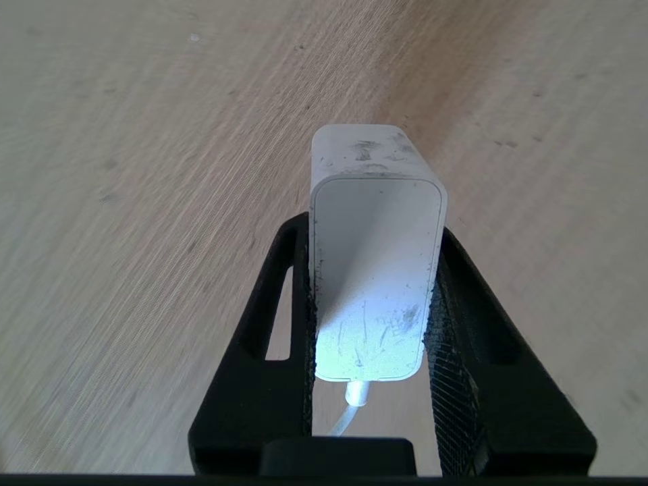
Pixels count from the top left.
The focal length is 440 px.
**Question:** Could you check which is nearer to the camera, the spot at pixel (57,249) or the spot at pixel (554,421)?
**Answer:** the spot at pixel (554,421)

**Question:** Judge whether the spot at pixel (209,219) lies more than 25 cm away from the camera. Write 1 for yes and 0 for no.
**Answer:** 0

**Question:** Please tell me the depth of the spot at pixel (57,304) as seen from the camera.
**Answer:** 20.2 cm

